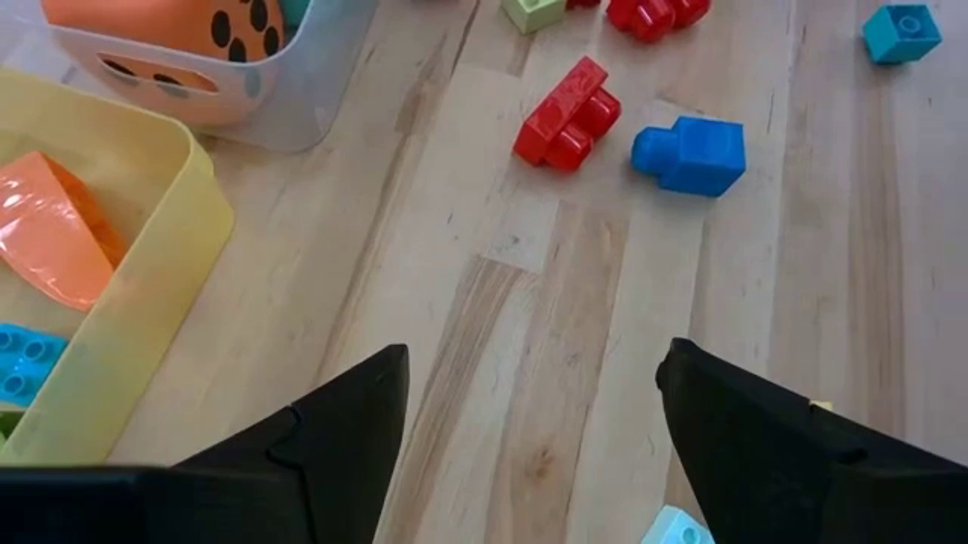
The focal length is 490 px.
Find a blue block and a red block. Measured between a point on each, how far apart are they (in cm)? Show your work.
Blue block: pixel (693, 153), depth ≈ 27.2 cm
Red block: pixel (572, 118), depth ≈ 28.2 cm
Gap in the image plane ≈ 7.0 cm
Depth gap = 28.2 - 27.2 = 1.0 cm
Total distance = √(gap in the image plane² + depth gap²) = √(7.0² + 1.0²) = 7.1 cm
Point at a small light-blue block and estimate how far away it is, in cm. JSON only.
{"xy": [32, 349], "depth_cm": 22.7}
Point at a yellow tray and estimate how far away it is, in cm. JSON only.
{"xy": [129, 150], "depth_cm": 26.3}
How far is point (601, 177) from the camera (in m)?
0.300
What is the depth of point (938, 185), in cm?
31.3
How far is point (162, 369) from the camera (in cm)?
24.7
